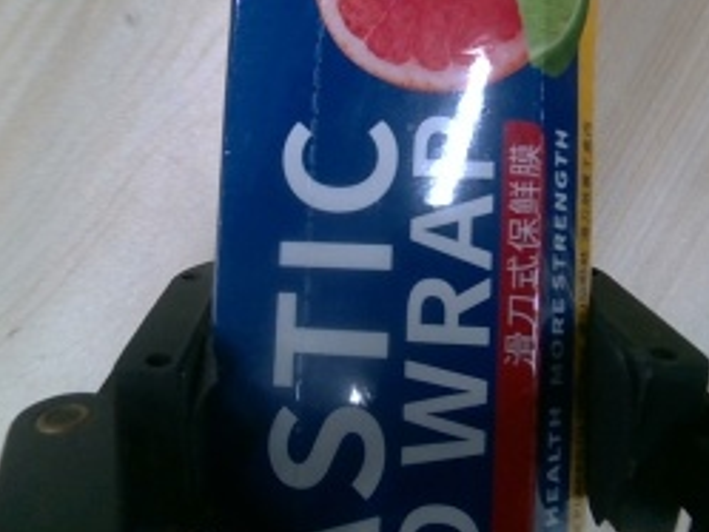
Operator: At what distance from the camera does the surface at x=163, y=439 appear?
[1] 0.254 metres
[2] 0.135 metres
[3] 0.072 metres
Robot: 3
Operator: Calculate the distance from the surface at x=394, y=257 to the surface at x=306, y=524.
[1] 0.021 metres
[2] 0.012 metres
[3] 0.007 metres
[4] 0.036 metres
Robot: 4
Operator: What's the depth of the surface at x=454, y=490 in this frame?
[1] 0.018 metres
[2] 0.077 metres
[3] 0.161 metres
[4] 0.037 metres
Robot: 2
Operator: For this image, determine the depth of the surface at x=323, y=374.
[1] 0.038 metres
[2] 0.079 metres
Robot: 2
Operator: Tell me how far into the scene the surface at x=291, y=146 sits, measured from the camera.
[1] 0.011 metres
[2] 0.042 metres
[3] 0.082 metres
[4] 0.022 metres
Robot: 3
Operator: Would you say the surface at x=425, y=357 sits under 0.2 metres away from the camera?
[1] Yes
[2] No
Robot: 1
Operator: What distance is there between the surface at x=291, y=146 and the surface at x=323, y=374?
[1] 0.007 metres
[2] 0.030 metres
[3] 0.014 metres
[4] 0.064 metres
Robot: 2
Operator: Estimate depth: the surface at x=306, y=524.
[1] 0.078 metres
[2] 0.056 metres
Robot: 1
